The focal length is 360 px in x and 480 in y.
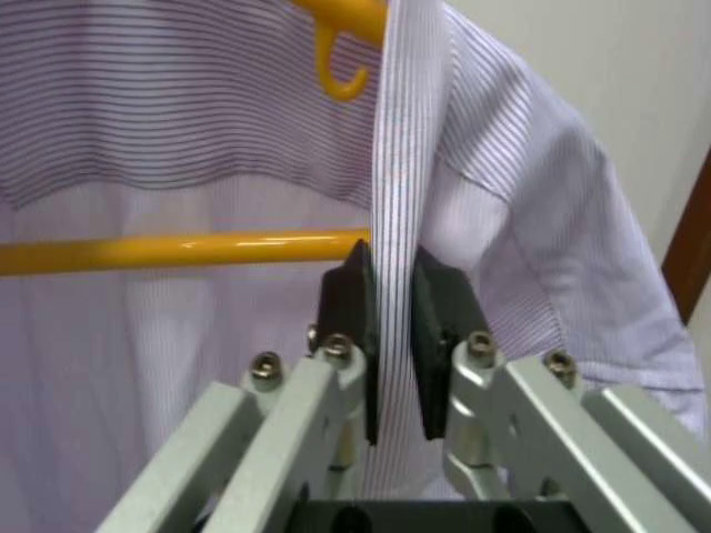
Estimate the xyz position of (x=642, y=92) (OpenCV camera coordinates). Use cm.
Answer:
(38.8, -17.7, 47.8)

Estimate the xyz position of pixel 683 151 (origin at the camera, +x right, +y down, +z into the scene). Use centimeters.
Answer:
(45.3, -12.0, 48.9)

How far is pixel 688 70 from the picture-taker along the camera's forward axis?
463mm

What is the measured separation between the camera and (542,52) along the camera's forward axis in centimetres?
48.6

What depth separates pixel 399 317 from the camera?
11.6 cm

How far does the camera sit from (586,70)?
482 millimetres

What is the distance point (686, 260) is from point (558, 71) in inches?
9.97

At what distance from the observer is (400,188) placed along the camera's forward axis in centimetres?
11.7

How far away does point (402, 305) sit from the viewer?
0.116m

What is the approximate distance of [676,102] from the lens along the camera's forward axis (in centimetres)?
47.5

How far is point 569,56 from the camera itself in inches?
18.94

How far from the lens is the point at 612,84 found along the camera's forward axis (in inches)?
18.96

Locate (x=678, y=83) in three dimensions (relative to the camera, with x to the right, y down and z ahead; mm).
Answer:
(427, -182, 469)
